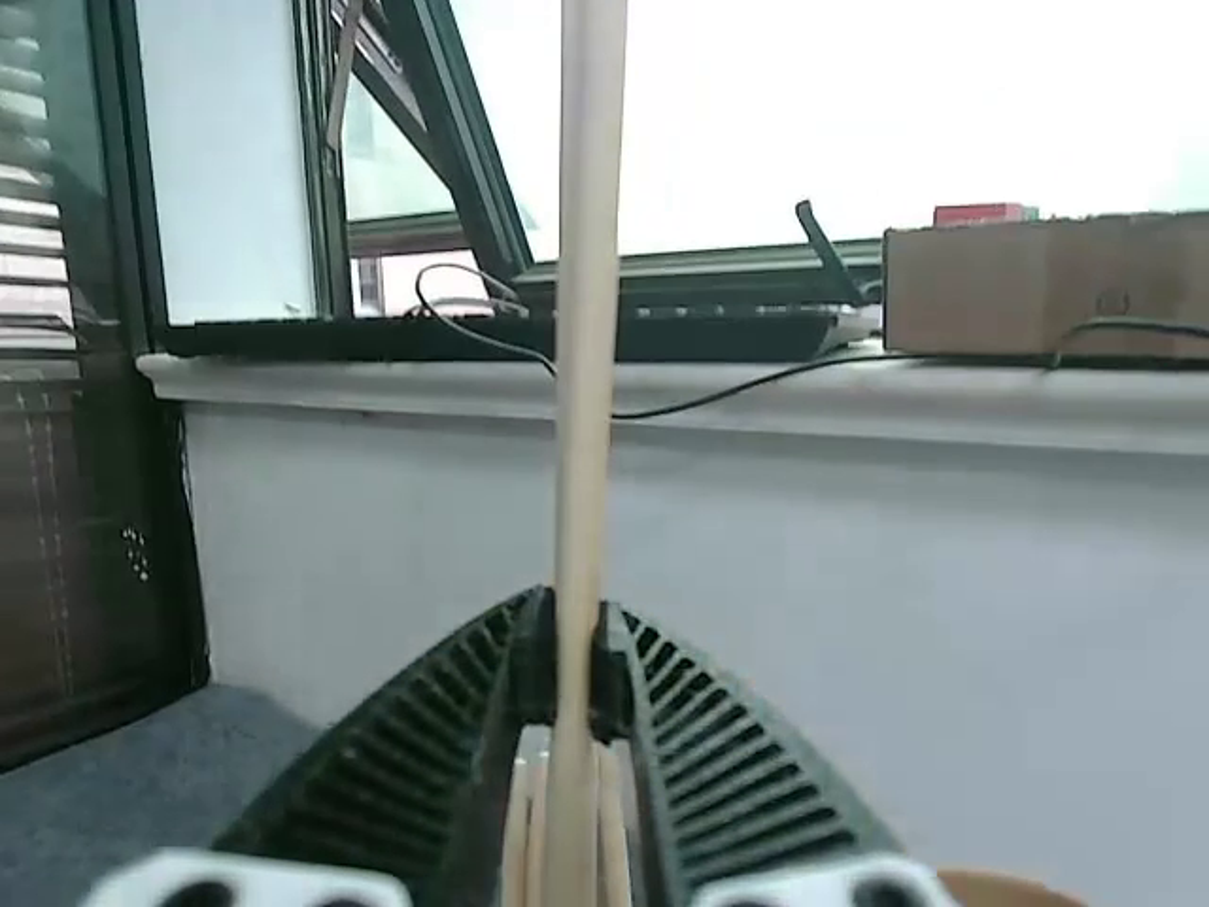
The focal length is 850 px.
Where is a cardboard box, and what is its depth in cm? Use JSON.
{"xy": [1049, 284], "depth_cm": 30.6}
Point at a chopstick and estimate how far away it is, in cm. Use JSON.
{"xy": [584, 341], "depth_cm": 11.3}
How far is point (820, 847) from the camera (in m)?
0.082
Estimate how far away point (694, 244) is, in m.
0.800
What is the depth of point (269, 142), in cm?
70.8
